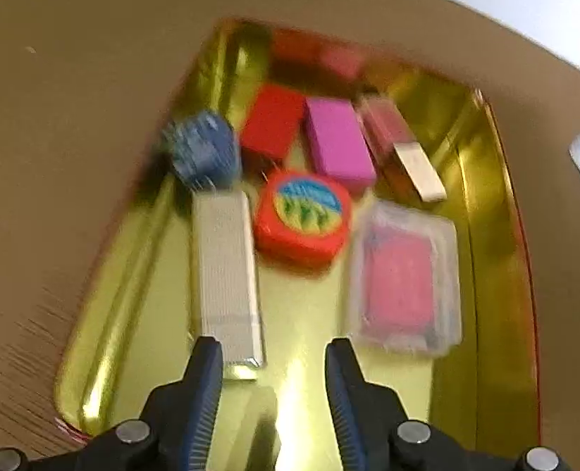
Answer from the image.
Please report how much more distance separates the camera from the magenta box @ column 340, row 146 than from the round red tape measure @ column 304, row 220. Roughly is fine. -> about 4 cm
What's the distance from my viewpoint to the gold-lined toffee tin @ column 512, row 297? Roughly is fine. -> about 19 cm
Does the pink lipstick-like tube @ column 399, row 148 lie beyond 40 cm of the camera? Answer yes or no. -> no
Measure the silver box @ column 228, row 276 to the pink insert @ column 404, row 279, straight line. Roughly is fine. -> about 8 cm
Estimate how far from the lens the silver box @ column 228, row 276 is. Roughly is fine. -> about 18 cm
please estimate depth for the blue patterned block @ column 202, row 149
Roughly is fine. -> about 20 cm
